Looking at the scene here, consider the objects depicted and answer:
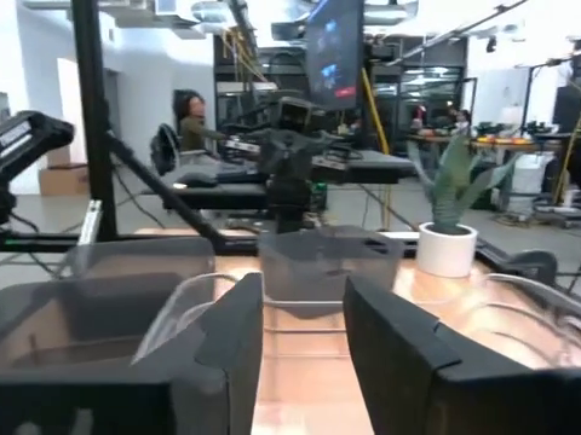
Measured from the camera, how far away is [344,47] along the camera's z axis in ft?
3.656

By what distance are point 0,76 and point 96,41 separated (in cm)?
495.0

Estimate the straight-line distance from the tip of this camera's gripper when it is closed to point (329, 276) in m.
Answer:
0.439

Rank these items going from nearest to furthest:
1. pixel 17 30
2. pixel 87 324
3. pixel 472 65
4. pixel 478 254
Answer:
pixel 87 324 < pixel 478 254 < pixel 17 30 < pixel 472 65

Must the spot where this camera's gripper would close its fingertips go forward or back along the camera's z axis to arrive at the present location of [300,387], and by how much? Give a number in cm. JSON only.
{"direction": "forward", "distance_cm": 29.4}

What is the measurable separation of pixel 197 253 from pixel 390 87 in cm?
500.1

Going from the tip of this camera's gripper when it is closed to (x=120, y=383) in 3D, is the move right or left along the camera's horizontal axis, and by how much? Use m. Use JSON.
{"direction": "left", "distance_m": 0.020}

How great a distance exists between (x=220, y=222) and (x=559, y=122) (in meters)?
3.926

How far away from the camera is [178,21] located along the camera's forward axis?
5.145 meters

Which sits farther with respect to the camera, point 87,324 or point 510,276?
point 510,276

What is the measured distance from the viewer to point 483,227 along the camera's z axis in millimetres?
3741

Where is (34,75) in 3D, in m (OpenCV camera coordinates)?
(-3.077, -1.709, 4.536)

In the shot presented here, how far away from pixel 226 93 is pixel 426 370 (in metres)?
5.353

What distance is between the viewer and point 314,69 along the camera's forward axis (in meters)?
1.411

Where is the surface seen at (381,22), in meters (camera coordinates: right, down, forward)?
(1.119, -2.406, 4.877)

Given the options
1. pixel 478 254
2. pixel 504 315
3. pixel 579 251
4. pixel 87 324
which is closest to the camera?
pixel 87 324

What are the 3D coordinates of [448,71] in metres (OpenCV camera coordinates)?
(1.984, -1.838, 5.031)

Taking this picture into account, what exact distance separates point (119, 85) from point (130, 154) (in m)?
5.307

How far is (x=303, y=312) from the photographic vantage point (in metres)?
0.545

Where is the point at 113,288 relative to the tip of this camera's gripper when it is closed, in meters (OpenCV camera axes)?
(-0.214, 0.065, 0.342)

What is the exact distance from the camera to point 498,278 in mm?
671

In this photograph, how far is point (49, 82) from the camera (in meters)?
4.787

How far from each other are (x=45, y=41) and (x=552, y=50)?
6053mm

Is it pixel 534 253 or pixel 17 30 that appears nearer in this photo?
pixel 534 253

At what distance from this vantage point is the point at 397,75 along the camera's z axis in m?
5.042

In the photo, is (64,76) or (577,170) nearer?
(577,170)

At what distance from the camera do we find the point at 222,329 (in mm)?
71
